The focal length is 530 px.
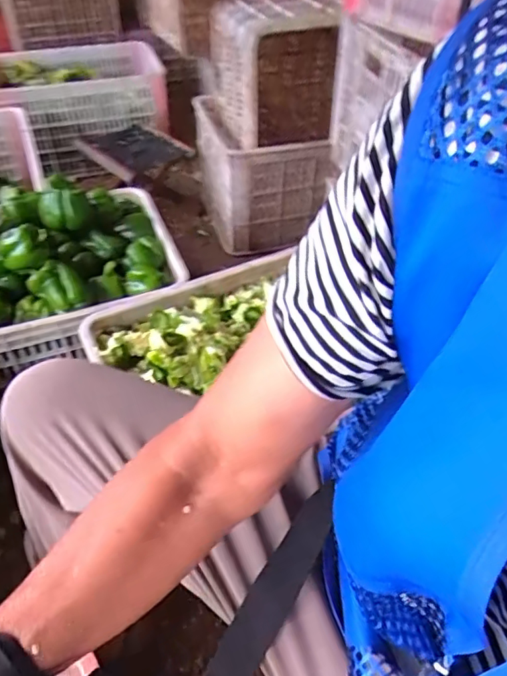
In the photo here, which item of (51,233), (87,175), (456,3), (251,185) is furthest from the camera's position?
(87,175)

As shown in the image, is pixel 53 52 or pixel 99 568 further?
pixel 53 52

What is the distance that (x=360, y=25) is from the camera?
3.118ft

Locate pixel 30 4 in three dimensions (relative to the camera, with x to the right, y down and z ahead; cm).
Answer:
(-69.5, -103.9, 164.3)

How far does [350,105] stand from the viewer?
1.019m

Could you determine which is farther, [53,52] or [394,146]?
[53,52]

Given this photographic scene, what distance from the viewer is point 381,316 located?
0.798 feet

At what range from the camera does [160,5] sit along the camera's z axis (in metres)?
1.748

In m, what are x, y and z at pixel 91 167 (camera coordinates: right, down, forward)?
(-0.506, -0.532, 1.647)

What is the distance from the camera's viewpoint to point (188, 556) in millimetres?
338

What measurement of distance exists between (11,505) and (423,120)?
2.950 ft

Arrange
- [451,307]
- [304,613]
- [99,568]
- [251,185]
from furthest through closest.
[251,185]
[304,613]
[99,568]
[451,307]

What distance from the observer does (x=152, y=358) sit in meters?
0.723

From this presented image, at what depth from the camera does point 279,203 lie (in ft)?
4.388

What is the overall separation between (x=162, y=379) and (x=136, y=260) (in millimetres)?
281

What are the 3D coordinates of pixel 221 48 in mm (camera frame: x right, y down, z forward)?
(-79, -703, 1282)

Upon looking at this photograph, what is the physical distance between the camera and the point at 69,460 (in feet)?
1.527

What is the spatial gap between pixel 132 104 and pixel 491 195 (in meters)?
1.680

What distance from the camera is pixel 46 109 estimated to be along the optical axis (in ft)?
5.076

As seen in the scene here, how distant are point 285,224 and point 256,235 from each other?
86mm

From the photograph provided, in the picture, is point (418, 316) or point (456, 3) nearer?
point (418, 316)

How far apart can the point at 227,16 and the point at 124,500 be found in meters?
1.277

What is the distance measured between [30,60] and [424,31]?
4.190 feet
